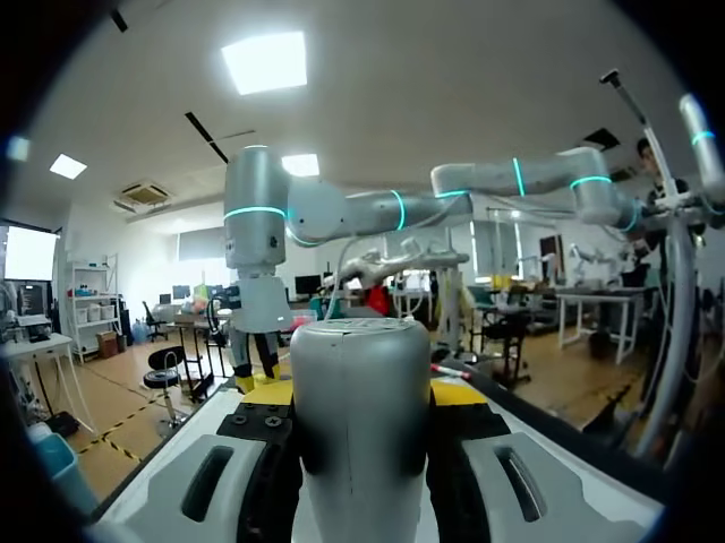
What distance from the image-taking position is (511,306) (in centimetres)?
194.6

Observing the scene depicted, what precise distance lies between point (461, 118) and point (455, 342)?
2301mm

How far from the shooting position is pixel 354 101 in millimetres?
1755

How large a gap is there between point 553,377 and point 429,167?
3190mm

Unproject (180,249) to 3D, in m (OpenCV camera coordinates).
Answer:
(-4.144, -0.676, 4.087)

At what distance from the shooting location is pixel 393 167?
10.666 feet

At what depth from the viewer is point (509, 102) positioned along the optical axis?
1.535 metres

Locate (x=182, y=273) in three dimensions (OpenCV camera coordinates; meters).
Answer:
(-4.042, -0.148, 4.098)

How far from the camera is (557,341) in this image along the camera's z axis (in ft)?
8.742

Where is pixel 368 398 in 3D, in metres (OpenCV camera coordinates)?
(0.000, 0.036, 0.066)

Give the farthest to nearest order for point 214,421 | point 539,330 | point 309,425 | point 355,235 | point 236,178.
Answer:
point 539,330 > point 355,235 > point 214,421 > point 236,178 > point 309,425

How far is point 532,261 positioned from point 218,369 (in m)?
5.897

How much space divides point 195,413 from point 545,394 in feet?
7.552

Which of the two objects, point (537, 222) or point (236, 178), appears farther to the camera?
point (537, 222)

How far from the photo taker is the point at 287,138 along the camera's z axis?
2248 mm

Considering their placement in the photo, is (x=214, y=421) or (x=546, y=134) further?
(x=546, y=134)

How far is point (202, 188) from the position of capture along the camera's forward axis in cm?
296.4

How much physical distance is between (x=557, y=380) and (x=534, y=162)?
224.1cm

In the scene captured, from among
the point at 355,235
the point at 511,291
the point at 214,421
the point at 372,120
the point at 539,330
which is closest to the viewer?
the point at 214,421

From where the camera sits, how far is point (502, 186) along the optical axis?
48.0cm

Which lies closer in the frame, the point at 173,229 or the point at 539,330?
the point at 539,330

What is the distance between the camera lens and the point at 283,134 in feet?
7.037

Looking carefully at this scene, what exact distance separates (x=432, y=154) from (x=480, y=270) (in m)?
2.916
